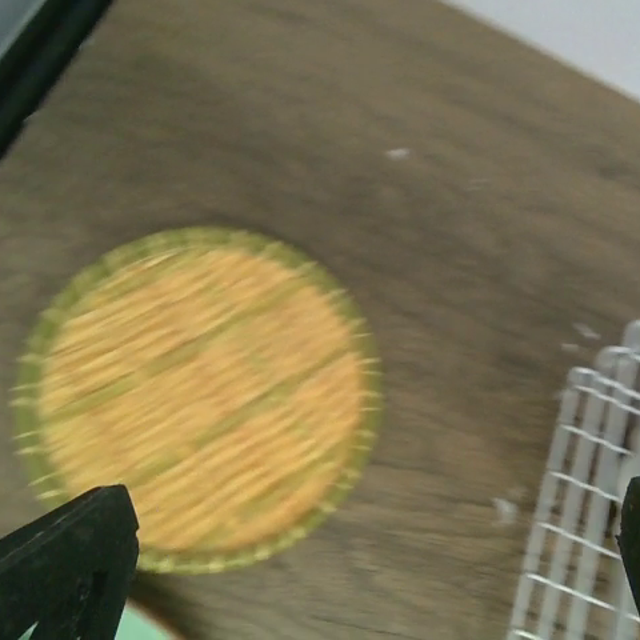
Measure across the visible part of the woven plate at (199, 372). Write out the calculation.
Actual size ≈ 17.7 cm
Edges: (56, 299), (344, 494)
Apparent size = √((344 − 56)² + (494 − 299)²) = 348 px
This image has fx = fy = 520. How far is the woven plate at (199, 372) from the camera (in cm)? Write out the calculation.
Depth = focal length × actual size ÷ apparent size = 520 × 17.7 ÷ 348 = 26.4 cm
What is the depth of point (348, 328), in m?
0.300
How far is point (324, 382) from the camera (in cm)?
29.3
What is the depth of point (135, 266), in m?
0.279
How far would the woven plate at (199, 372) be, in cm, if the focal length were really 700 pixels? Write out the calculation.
Depth = focal length × actual size ÷ apparent size = 700 × 17.7 ÷ 348 = 35.6 cm
